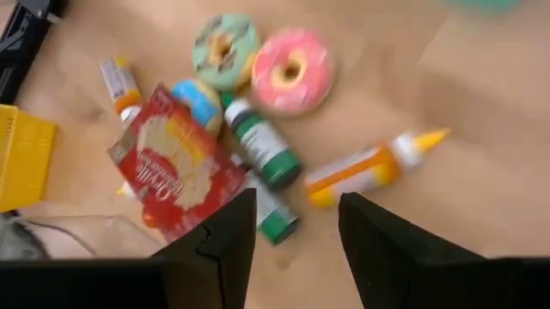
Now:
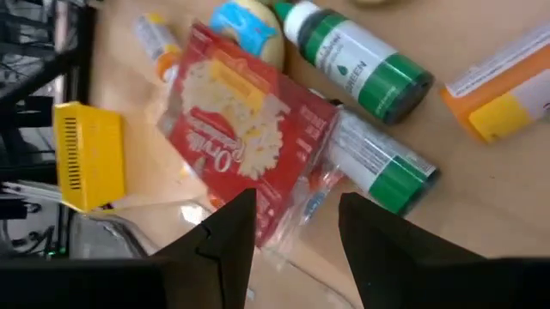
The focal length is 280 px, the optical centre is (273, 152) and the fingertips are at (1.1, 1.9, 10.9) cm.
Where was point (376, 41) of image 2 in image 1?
[278, 139]
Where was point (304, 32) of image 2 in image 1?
[237, 121]
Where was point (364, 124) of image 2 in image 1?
[264, 185]
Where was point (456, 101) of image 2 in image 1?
[309, 185]
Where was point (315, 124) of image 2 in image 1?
[233, 181]
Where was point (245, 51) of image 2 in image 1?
[195, 121]
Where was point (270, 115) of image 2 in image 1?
[205, 168]
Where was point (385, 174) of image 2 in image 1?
[269, 218]
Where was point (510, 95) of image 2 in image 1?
[333, 186]
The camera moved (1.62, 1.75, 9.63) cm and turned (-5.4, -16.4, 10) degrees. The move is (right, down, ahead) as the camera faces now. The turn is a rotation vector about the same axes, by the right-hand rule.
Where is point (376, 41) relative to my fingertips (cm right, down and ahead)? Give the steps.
Match in image 1: (278, 139)
Lens distortion: small
Without the rotation = (278, 139) rotated by (5.4, 16.4, -10) degrees = (356, 103)
Parallax in y = 103 − 41 = 62 px
Pixels from centre = 103 − 152 = -49 px
Depth = (focal length × move down − pixels from centre × move ahead) / parallax = (280 × 1.75 − (-49) × 9.63) / 62 = (490 − (-471.87)) / 62 = 961.87 / 62 = 15.5 cm
Right of the camera = (x − centre x) × depth / focal length = (376 − 273) × 15.5 / 280 = 5.7 cm
Down from the camera = (y − centre y) × depth / focal length = (41 − 152) × 15.5 / 280 = -6.1 cm
From the fingertips = (right, down, depth) − fingertips = (5.7, -6.1, 15.5) − (1.1, 1.9, 10.9) = (4.6, -8.0, 4.6) cm
Between the fingers? no
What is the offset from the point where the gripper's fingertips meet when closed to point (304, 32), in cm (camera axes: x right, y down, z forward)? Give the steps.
Match in image 1: (237, 121)
Lens distortion: small
Without the rotation = (237, 121) rotated by (5.4, 16.4, -10) degrees = (310, 94)
Parallax in y = 94 − 32 = 62 px
Pixels from centre = 94 − 152 = -58 px
Depth = (focal length × move down − pixels from centre × move ahead) / parallax = (280 × 1.75 − (-58) × 9.63) / 62 = (490 − (-558.54)) / 62 = 1048.54 / 62 = 16.9 cm
Right of the camera = (x − centre x) × depth / focal length = (304 − 273) × 16.9 / 280 = 1.9 cm
Down from the camera = (y − centre y) × depth / focal length = (32 − 152) × 16.9 / 280 = -7.2 cm
From the fingertips = (right, down, depth) − fingertips = (1.9, -7.2, 16.9) − (1.1, 1.9, 10.9) = (0.8, -9.1, 6.0) cm
Between the fingers? no
